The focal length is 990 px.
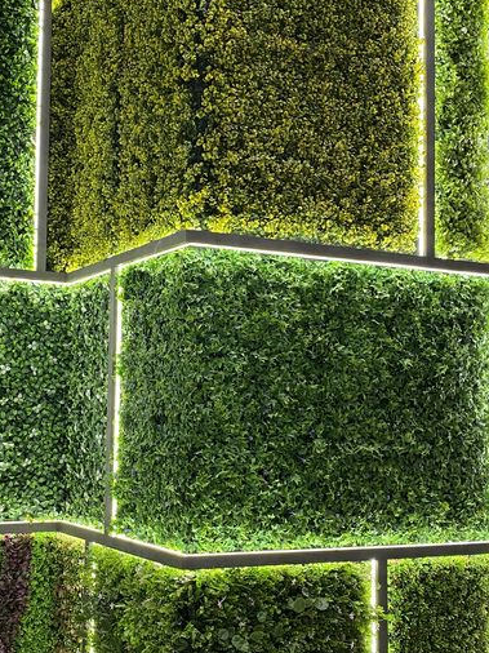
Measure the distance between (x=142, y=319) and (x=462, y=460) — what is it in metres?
1.42

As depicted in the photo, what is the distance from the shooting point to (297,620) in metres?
3.58

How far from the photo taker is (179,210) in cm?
359

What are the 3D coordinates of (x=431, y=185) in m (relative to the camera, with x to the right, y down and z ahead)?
(0.75, -0.57, 4.08)

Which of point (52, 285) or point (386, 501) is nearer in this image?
point (386, 501)

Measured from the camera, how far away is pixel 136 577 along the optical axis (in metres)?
3.67

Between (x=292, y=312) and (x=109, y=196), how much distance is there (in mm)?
1034

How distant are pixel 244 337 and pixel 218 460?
0.45m

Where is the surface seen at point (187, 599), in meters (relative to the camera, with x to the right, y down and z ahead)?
(-0.20, 0.95, 3.41)

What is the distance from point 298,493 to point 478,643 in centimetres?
106

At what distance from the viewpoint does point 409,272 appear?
13.1 ft

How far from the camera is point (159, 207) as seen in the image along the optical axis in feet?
12.3

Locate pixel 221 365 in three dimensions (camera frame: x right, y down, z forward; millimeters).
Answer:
(-84, 141, 3529)

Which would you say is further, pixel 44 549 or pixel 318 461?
pixel 44 549

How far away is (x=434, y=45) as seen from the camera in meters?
4.19

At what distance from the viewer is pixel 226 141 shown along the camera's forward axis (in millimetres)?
3560

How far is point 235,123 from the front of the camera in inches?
141

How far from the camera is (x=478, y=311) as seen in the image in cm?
418

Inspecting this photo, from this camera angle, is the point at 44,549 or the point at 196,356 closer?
the point at 196,356

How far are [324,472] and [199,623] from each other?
2.40 feet

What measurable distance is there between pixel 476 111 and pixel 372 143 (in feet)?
2.12
